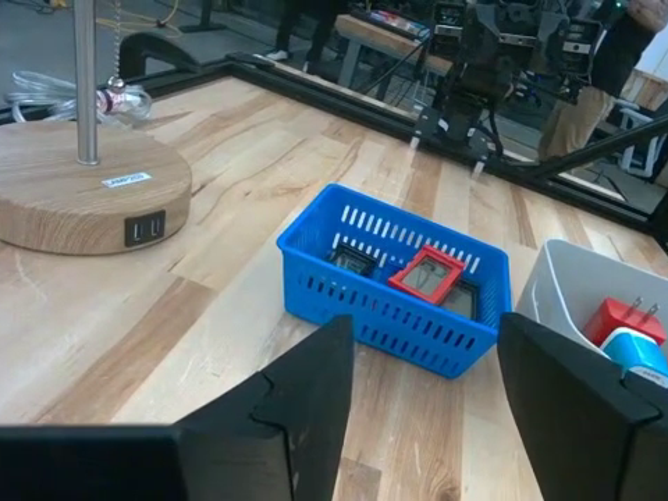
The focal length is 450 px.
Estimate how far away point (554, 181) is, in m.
0.745
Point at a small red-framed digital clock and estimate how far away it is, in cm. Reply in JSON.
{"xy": [430, 276], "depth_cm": 32.1}
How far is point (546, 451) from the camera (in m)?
0.082
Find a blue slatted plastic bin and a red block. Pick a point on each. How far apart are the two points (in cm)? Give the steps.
Blue slatted plastic bin: at (418, 331), depth ≈ 28.3 cm
Red block: at (615, 315), depth ≈ 33.6 cm
Difference in the image plane ≈ 15.1 cm
Depth difference = 33.6 − 28.3 = 5.3 cm
Total distance = √(difference in the image plane² + depth difference²) = √(15.1² + 5.3²) = 16.0 cm
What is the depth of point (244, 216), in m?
0.392
